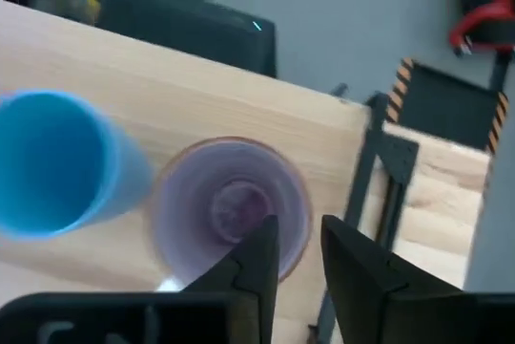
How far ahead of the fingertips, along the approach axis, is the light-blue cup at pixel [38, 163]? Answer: The light-blue cup at pixel [38, 163] is 9.8 centimeters ahead.
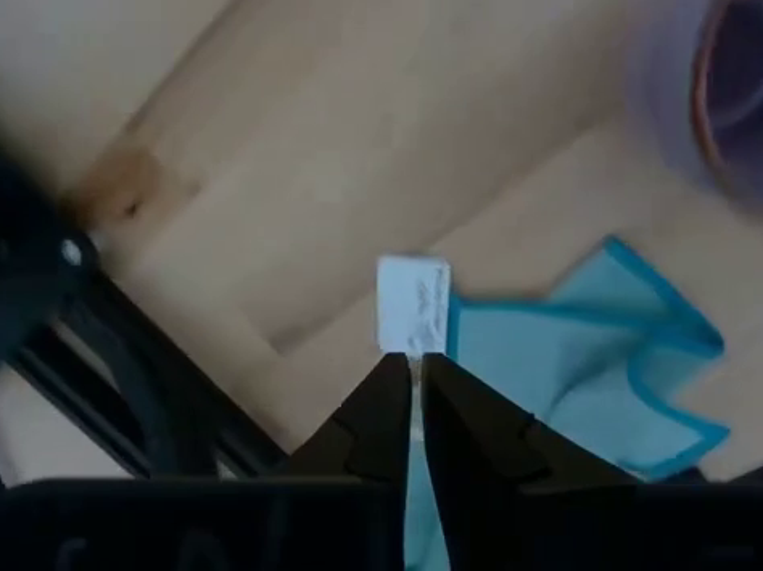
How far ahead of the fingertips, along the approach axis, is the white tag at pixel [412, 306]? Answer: The white tag at pixel [412, 306] is 14.6 centimeters ahead.
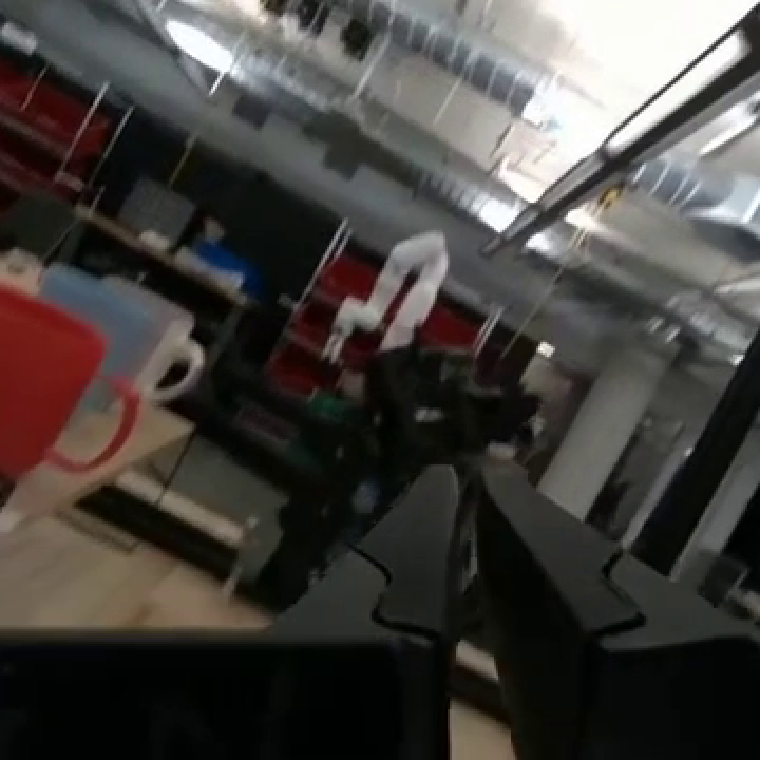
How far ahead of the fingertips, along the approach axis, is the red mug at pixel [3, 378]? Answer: The red mug at pixel [3, 378] is 23.6 centimeters ahead.
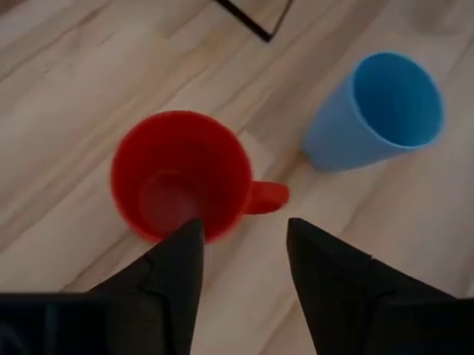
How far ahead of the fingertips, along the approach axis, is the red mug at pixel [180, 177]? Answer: The red mug at pixel [180, 177] is 16.5 centimeters ahead.
